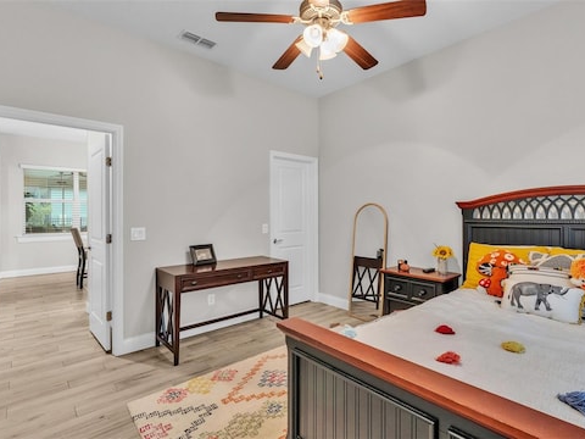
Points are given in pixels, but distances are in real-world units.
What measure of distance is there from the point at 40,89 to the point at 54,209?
5.88 metres

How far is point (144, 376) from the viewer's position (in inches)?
112

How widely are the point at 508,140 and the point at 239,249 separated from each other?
3.08m

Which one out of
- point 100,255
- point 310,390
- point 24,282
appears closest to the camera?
point 310,390

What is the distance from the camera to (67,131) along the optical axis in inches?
270

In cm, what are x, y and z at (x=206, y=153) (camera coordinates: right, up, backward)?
(-94, 74, -380)

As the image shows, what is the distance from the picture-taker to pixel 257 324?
3.98 metres

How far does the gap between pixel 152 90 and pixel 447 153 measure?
3.05m

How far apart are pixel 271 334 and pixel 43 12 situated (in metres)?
3.53

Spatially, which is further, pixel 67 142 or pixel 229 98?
pixel 67 142

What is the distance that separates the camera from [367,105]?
4101 millimetres

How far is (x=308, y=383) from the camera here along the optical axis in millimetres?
1508

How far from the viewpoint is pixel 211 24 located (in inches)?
122

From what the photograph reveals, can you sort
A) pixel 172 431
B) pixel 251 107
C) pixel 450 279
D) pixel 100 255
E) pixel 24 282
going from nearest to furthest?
1. pixel 172 431
2. pixel 450 279
3. pixel 100 255
4. pixel 251 107
5. pixel 24 282

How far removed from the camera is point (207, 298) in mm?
3839

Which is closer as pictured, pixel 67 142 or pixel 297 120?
pixel 297 120

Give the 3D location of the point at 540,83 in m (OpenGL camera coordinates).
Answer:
(2.12, 1.16, -2.60)

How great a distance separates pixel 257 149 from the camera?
4.22 metres

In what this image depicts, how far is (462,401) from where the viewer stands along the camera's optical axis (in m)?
0.86

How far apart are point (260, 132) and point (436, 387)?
12.3ft

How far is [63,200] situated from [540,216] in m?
8.90

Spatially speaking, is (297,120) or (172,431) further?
(297,120)

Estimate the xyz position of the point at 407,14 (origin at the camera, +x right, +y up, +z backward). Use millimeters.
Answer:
(712, 1258, -1956)
